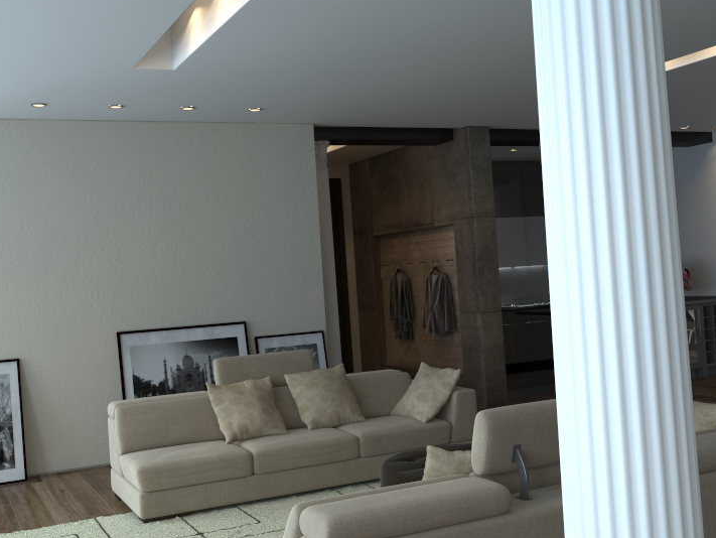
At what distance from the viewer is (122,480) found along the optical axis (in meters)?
6.13

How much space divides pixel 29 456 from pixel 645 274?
720cm

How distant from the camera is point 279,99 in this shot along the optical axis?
737 centimetres

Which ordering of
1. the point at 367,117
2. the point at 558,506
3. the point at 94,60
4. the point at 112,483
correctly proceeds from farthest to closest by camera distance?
the point at 367,117
the point at 112,483
the point at 94,60
the point at 558,506

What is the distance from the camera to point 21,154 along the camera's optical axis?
7467 mm

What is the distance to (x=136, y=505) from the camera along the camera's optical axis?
18.8 ft

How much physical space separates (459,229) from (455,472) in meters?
6.22

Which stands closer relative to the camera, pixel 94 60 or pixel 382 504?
pixel 382 504

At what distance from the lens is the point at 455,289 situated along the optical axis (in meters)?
10.0

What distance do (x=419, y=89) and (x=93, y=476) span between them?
163 inches

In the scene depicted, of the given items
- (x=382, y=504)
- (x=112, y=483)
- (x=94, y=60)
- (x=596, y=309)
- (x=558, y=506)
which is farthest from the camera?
(x=112, y=483)

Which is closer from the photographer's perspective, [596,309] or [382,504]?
[596,309]

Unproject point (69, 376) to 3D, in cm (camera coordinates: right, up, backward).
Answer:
(-245, -91, -758)

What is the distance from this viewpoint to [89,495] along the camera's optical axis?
6619 mm

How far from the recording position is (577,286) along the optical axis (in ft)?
3.70

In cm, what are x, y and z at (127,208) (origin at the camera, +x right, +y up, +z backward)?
(-204, 54, -784)

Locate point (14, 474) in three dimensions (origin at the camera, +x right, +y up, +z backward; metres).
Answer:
(-2.78, -1.66, -7.20)

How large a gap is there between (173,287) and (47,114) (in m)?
1.84

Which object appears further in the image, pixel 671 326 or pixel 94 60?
pixel 94 60

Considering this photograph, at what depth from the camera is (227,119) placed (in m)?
8.13

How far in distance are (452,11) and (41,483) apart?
486cm

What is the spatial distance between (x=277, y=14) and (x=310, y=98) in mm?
2419

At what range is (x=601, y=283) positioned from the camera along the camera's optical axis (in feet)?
3.65
